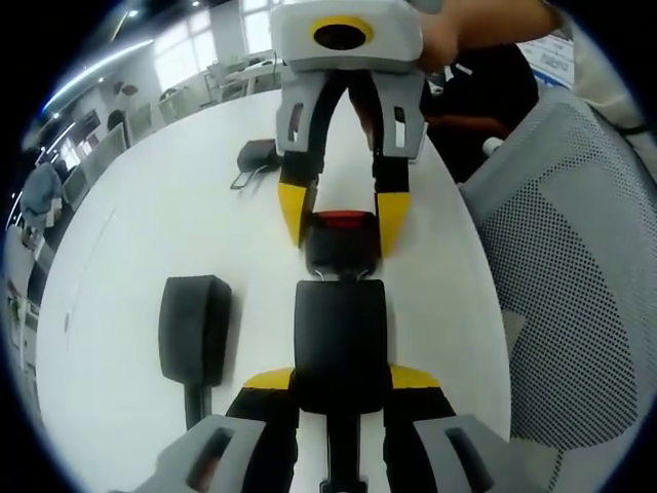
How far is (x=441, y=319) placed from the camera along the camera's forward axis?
135 millimetres

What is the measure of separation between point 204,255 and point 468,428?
211 millimetres

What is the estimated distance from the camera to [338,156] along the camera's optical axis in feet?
0.763

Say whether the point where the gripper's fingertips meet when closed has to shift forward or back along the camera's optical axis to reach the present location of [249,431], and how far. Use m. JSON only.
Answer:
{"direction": "back", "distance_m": 0.065}

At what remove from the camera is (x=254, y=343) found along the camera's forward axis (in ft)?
0.430

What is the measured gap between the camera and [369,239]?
5.64 inches

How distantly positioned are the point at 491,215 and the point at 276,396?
0.239m

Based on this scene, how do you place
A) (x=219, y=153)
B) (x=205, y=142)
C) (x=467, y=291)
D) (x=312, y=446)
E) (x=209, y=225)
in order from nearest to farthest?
1. (x=312, y=446)
2. (x=467, y=291)
3. (x=209, y=225)
4. (x=219, y=153)
5. (x=205, y=142)

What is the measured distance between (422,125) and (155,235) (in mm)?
279

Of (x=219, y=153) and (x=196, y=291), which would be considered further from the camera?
(x=219, y=153)

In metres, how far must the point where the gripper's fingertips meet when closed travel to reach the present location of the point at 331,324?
0.029

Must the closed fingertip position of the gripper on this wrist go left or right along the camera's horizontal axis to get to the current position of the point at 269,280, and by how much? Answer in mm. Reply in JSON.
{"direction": "left", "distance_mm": 53}

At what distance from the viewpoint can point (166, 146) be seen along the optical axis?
0.328 m

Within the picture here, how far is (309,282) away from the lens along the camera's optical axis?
0.394 ft

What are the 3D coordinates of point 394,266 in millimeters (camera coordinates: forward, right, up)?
(158, 42, -3)

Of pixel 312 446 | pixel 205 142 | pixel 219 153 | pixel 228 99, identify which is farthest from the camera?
pixel 228 99

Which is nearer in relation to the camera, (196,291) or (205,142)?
(196,291)

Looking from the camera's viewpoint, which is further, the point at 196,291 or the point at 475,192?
the point at 475,192

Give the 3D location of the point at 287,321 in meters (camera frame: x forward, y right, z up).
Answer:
(0.139, -0.033, -0.039)

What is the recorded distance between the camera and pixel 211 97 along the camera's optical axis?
191.1 centimetres

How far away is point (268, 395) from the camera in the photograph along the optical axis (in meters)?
0.076

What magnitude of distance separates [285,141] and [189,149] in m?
0.310

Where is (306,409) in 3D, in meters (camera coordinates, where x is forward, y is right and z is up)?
(0.089, -0.015, -0.072)

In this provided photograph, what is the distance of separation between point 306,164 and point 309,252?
0.059 meters

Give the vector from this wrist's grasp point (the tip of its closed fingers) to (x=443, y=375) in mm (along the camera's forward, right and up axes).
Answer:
(0, 65, -14)

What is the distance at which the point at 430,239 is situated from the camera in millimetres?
169
